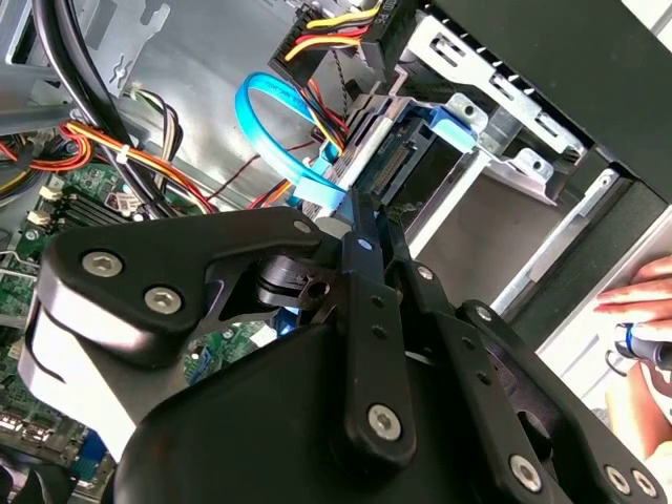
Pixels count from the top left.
(1) Does the gap between the lens and the spot at 591,255 exceed 300 mm? (yes/no)
Solution: no
(2) Does the gap between the lens and the spot at 299,366 exceed 100 mm? (yes/no)
Solution: no
(3) Does the gap between the lens and the spot at 339,320 exceed 180 mm? (yes/no)
Solution: no
(4) Does the gap between the lens and the spot at 623,88 exceed 90 mm? (yes/no)
Solution: yes
(5) Does the gap between the lens and the spot at 618,206 exceed 100 mm? (yes/no)
Solution: yes
(6) Does the gap between the lens and the spot at 510,86 exceed 300 mm? (yes/no)
Solution: no
